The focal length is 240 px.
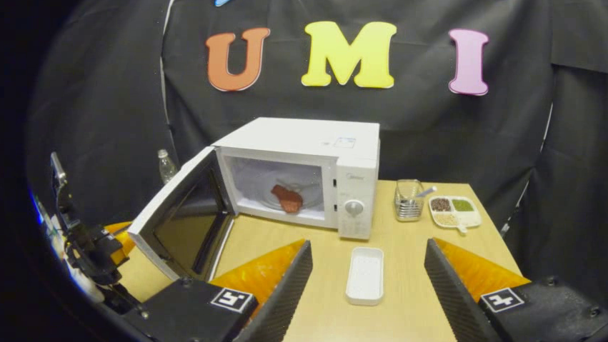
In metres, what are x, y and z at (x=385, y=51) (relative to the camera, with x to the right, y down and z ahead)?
(0.279, -0.509, 0.711)

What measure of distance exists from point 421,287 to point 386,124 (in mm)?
668

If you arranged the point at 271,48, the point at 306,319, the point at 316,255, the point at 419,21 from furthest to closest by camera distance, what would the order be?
the point at 271,48 → the point at 419,21 → the point at 316,255 → the point at 306,319

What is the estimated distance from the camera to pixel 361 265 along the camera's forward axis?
46.3 cm

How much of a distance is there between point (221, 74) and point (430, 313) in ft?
3.791

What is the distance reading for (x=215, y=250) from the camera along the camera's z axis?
52.6 cm

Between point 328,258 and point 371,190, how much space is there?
21.6 centimetres

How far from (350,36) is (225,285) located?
3.018 ft

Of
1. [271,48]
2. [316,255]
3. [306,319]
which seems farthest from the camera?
[271,48]

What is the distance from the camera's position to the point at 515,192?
767 millimetres

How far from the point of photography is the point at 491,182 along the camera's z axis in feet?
2.594

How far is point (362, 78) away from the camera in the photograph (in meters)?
0.785

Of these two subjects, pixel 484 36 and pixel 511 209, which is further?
pixel 511 209

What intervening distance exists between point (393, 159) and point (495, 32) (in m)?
0.760

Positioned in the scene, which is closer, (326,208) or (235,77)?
(326,208)

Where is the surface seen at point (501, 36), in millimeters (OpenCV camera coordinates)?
(715, -598, 484)

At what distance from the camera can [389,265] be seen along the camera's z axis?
1.511ft

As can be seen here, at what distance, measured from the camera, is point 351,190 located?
0.464 m

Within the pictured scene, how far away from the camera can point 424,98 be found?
0.731 m

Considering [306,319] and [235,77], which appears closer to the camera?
[306,319]

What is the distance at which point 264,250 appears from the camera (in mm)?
548

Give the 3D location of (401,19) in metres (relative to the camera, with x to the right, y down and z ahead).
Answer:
(0.326, -0.648, 0.629)

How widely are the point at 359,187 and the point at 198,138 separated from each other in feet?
3.097
